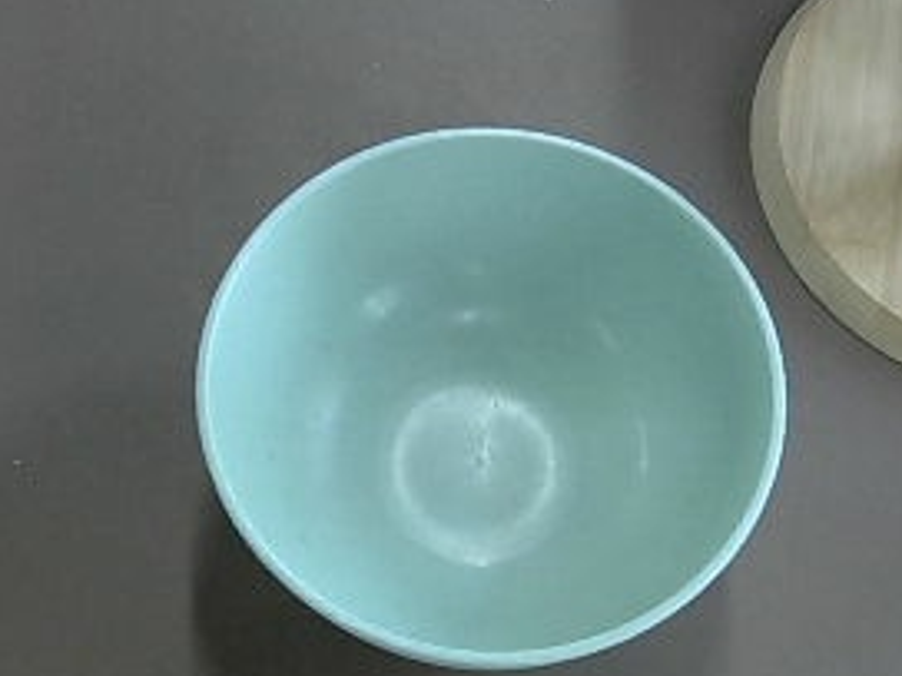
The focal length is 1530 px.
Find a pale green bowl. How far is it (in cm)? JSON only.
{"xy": [495, 386], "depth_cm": 39.6}
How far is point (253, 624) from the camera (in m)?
0.387
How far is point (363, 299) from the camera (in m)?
0.385
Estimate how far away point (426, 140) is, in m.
0.369
